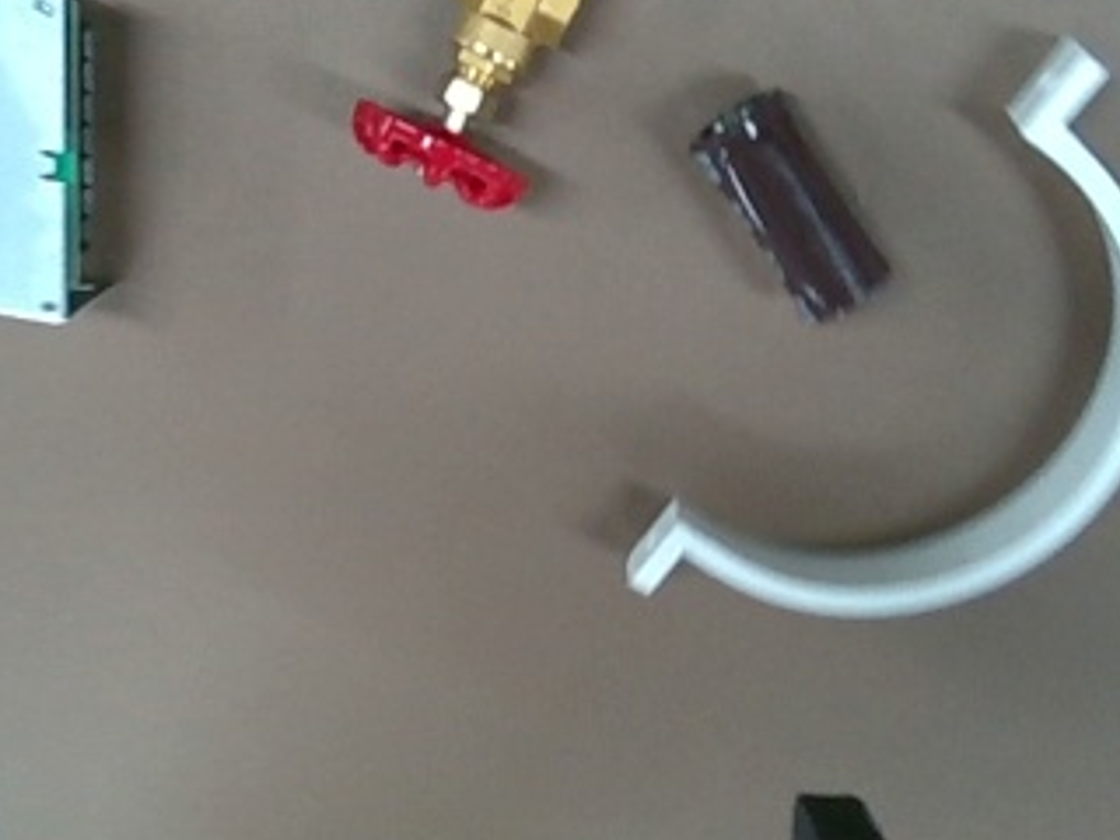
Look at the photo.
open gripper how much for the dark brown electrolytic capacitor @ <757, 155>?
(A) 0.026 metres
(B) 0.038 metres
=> (A) 0.026 metres
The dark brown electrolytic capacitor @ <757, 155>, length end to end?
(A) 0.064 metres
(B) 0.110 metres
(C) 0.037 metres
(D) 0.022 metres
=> (A) 0.064 metres
